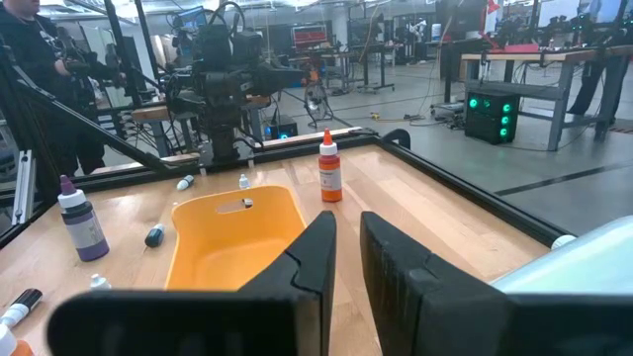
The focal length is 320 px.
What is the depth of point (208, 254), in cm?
41.2
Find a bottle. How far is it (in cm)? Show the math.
Position in the image: (82, 225)
Opposite edges: (62, 176), (96, 258)
Apparent size = √((96 - 62)² + (258 - 176)²) = 89 px
Actual size ≈ 11.8 cm
Depth = focal length · actual size / apparent size = 320 · 11.8 / 89 = 42.4 cm
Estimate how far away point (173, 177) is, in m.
0.716
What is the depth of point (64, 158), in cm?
69.5
